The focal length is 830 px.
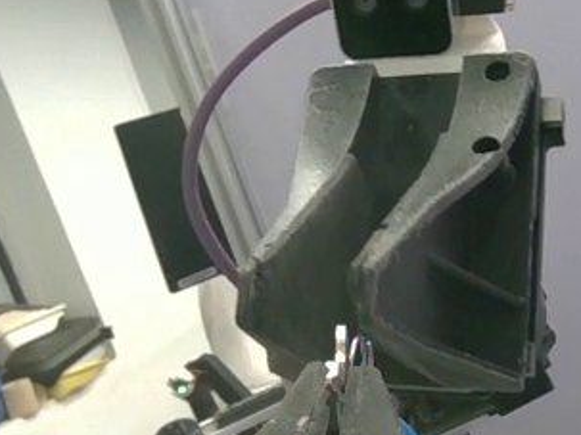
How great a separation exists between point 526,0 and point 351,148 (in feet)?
1.73

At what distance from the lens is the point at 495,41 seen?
0.28 meters

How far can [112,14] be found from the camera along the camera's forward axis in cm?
397.9

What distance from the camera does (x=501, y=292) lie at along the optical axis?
0.739 feet

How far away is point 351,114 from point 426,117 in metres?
0.03

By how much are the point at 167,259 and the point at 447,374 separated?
32.91 inches

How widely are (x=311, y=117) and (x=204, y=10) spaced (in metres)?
0.62

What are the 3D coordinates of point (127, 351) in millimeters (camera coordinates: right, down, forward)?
(-647, 545, 3404)

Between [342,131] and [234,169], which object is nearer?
[342,131]

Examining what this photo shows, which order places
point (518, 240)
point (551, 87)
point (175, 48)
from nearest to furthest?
point (518, 240) < point (551, 87) < point (175, 48)

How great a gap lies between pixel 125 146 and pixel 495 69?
78.5 centimetres

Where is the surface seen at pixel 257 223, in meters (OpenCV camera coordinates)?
(-0.031, 0.007, 0.853)

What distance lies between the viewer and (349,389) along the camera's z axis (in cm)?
12.7

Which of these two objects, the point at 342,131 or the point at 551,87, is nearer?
the point at 342,131

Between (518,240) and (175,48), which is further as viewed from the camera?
(175,48)

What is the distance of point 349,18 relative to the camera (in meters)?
0.30

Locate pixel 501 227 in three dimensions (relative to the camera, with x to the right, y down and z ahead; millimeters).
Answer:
(62, 3, 239)

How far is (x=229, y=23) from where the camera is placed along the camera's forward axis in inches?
33.15

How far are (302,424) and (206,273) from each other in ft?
2.99

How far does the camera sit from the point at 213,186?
0.85m

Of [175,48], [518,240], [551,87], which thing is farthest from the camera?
[175,48]

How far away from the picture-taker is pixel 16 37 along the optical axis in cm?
346.0

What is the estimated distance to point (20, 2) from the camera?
3.54m
